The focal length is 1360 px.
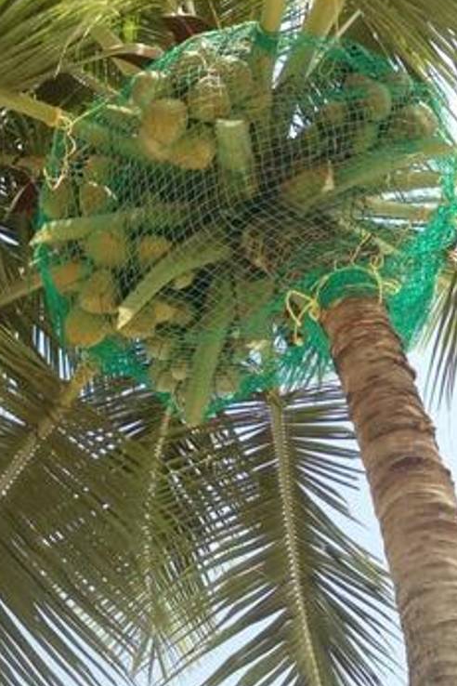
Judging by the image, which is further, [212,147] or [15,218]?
[15,218]

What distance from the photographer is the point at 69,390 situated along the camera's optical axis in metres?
4.98

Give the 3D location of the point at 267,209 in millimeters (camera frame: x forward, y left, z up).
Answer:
(3892, -113, 380)

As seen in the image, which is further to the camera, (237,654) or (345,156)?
(237,654)

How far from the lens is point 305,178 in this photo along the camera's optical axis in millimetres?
3809

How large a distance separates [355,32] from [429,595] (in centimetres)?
279

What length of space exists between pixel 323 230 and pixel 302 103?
37cm

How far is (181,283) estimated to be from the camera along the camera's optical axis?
151 inches

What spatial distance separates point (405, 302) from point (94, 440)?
1.34m

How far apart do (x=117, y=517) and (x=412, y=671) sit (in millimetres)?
2231

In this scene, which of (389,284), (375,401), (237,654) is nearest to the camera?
(375,401)

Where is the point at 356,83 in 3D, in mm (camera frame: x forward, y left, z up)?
(3809, -357, 725)

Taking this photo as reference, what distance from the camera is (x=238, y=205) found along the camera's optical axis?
388cm

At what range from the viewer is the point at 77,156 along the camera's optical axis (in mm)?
3902

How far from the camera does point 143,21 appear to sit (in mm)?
5590

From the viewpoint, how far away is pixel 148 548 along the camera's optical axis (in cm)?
496

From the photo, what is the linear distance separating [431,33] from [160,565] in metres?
2.32

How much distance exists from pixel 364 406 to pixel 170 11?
211 cm

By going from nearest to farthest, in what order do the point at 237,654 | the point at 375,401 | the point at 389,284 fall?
1. the point at 375,401
2. the point at 389,284
3. the point at 237,654

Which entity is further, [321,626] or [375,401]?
[321,626]

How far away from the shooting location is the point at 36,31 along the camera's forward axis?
3965 mm

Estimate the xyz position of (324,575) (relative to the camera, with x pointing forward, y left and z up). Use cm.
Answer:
(538, -38, -92)

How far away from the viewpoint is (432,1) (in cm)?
368
